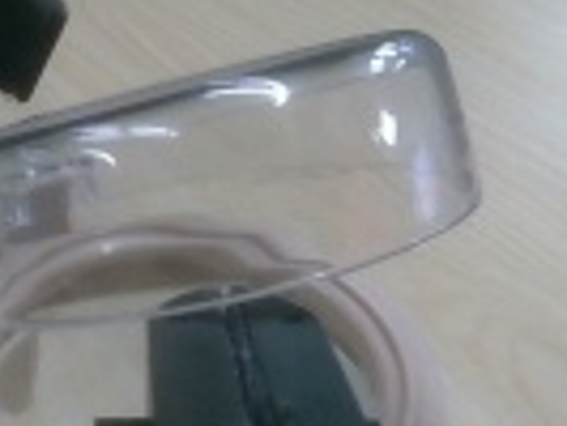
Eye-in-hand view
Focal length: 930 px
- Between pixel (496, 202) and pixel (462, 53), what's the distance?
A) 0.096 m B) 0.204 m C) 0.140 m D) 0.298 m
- C
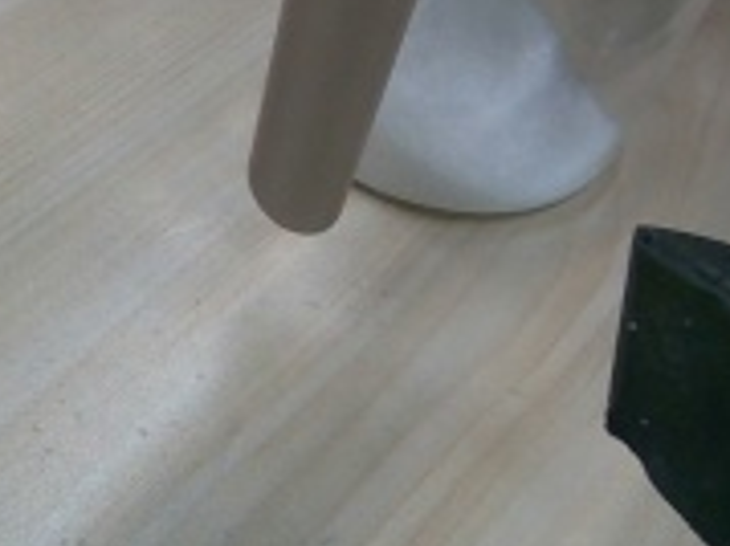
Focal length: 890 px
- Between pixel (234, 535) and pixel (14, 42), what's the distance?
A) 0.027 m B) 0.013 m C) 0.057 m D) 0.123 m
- D
